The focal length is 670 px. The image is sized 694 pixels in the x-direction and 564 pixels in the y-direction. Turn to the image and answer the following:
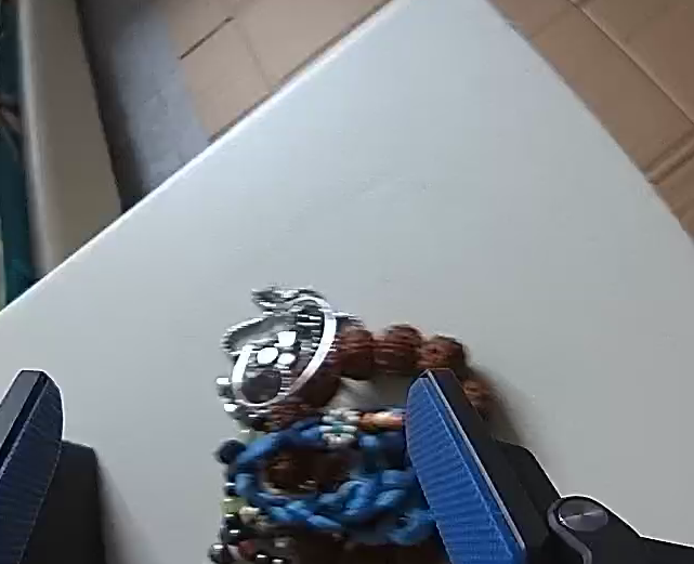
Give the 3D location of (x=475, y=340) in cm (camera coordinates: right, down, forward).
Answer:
(4.7, 2.1, 23.9)

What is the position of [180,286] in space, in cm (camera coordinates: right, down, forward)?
(-8.1, 0.3, 32.0)

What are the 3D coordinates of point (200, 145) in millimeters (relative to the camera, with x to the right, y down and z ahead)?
(-232, -218, 1037)

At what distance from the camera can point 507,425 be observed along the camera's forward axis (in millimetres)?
223

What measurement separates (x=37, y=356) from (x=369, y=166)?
219 millimetres

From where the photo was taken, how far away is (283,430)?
0.780 feet

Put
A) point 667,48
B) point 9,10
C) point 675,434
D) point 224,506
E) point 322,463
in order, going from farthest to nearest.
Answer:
point 9,10 > point 667,48 > point 224,506 > point 322,463 > point 675,434

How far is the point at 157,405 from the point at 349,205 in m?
0.128

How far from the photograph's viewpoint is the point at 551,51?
2.549 feet

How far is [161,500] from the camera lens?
0.920 feet

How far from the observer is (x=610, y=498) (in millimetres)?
196

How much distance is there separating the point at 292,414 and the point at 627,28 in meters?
0.707

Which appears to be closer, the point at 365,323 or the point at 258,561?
the point at 258,561

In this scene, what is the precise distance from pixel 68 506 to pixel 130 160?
93.0cm

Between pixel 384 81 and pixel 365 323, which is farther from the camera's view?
pixel 384 81

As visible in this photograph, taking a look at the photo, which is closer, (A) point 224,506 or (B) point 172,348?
(A) point 224,506

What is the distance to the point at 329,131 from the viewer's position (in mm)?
306

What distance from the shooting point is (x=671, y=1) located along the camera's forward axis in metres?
0.709

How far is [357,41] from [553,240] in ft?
0.483

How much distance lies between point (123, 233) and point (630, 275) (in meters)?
0.262

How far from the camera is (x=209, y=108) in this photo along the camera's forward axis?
1.061 meters

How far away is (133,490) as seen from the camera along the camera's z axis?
0.950 ft

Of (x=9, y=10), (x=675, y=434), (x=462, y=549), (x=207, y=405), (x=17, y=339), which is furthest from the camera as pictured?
(x=9, y=10)
